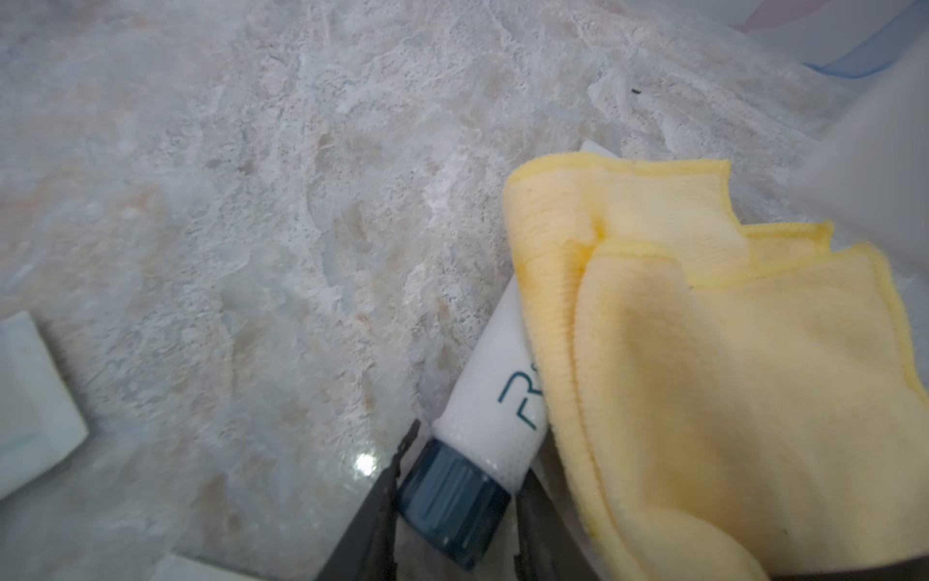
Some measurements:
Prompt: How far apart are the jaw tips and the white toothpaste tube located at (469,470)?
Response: Something like 15mm.

